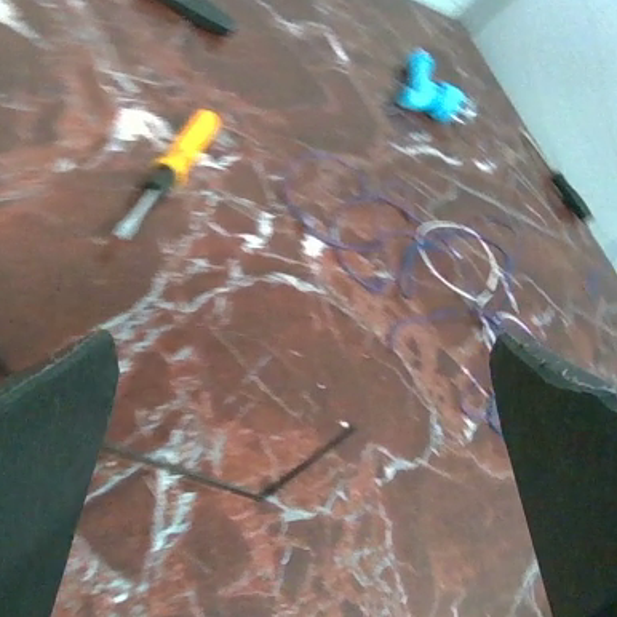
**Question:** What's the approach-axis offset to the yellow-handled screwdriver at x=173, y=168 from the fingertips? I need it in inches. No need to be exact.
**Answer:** 7 in.

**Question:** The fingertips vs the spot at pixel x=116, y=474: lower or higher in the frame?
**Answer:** Higher.

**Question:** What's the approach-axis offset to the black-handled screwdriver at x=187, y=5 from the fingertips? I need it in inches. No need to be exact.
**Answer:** 14 in.

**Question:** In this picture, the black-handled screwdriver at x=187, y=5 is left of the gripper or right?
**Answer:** Left.

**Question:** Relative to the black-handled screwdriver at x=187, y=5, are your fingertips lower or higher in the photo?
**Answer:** Lower.

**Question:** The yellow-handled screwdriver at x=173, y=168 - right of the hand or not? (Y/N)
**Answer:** N.

